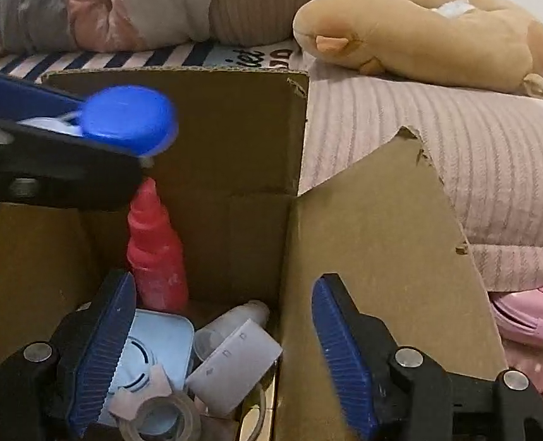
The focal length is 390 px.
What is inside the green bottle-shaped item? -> The bottle-shaped item is red, not green, and its contents can't be seen.
Next: the tan plush at [421, 43] or point [432, 210], which is closer to the camera? -> point [432, 210]
Please tell me the depth of point [325, 160] as seen from the camera. Answer in millimetres. -> 290 millimetres
Say which is nearer to the lens: point [115, 198] or point [149, 71]. -> point [115, 198]
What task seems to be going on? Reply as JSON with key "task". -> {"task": "putting items into or taking them out of a cardboard box"}
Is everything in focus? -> No, the closest object is blurry.
